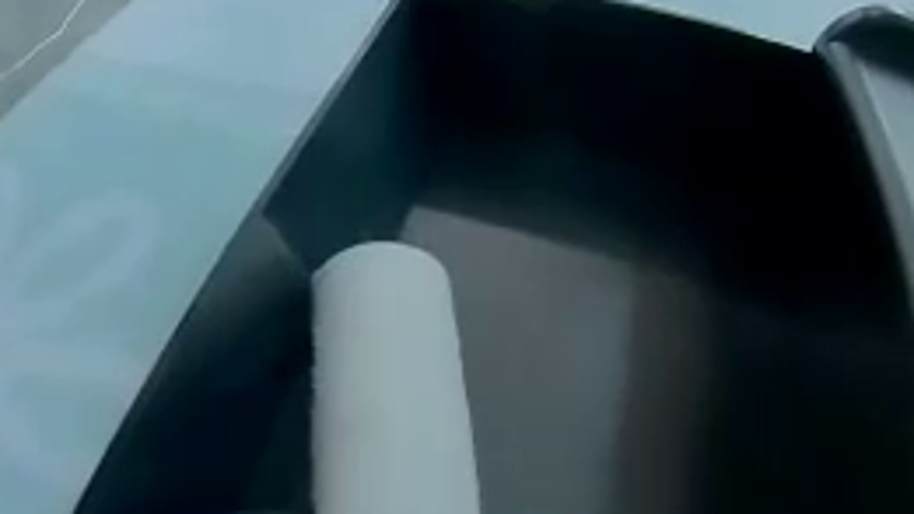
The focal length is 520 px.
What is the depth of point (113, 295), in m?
0.154
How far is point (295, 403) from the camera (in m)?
0.134
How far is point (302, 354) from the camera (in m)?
0.133
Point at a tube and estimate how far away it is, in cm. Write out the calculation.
Location: (397, 435)
Opposite edges: (313, 465), (474, 465)
Apparent size = 474 - 313 = 161 px
Real size ≈ 3.4 cm
Depth = focal length · real size / apparent size = 520 · 3.4 / 161 = 11.0 cm
